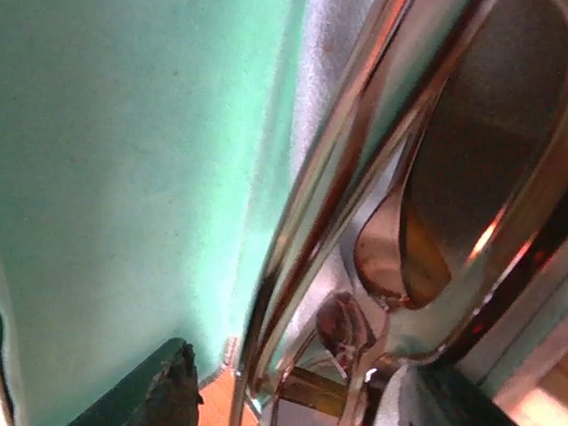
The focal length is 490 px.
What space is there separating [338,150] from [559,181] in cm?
3.5

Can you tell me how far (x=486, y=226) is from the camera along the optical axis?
75mm

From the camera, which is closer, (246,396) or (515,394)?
(515,394)

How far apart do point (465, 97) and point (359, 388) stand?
5.9 cm

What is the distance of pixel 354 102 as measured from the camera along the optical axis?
0.266 feet

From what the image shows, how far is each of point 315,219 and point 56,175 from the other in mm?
46

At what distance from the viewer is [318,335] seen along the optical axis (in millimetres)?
102

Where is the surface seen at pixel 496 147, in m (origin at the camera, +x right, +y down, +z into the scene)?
(0.032, -0.010, 0.071)

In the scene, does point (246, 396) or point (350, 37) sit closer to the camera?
point (350, 37)

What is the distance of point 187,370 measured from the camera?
0.090 metres

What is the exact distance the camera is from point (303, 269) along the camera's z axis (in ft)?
0.318

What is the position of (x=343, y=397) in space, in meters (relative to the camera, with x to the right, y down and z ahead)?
(0.012, 0.038, 0.101)

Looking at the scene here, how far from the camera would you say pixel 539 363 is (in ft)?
0.286

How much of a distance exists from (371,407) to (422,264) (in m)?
0.034

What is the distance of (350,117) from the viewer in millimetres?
82

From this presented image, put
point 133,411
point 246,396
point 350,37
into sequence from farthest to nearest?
point 246,396 → point 350,37 → point 133,411

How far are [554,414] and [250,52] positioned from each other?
0.290ft

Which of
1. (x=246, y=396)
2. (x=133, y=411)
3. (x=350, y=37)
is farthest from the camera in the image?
(x=246, y=396)

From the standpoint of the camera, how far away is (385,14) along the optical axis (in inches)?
2.90

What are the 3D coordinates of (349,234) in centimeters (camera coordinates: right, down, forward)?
(1.2, 0.4, 9.3)

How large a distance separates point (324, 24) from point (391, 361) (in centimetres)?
6.4

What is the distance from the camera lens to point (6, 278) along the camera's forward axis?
84 mm
